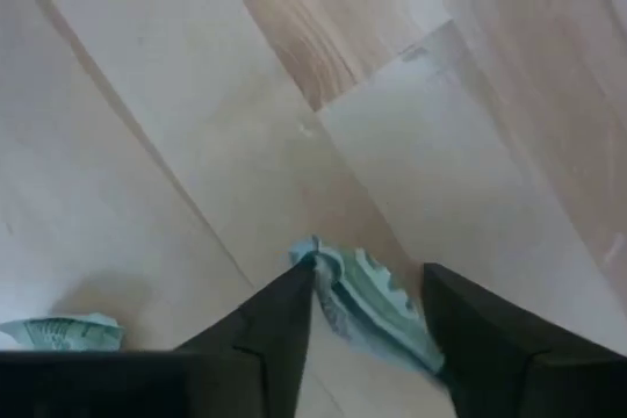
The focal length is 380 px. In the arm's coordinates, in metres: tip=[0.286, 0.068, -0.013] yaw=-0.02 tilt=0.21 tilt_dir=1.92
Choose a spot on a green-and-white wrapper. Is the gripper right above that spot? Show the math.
Green-and-white wrapper: at (368, 304)
Where the gripper would land: (368, 274)
Error right in the image ≈ 0.000 m
Error up in the image ≈ -0.005 m
Image right, in the arm's axes = (cos(yaw), sin(yaw)) = (cos(-0.02), sin(-0.02)) = (1.000, -0.020)
Image up, in the arm's axes = (-sin(yaw), cos(yaw)) = (0.020, 1.000)
Move = error right × image right + error up × image up = 0.000 × (1.000, -0.020) + (-0.005) × (0.020, 1.000) = (0.000, -0.005) m
New position = tip + move = (0.286, 0.068) + (0.000, -0.005) = (0.286, 0.063) m
Length of the move = √(0.000² + (-0.005)²) = 0.005 m
Lined up (within 0.02 m)? 0.005 < 0.02, so yes
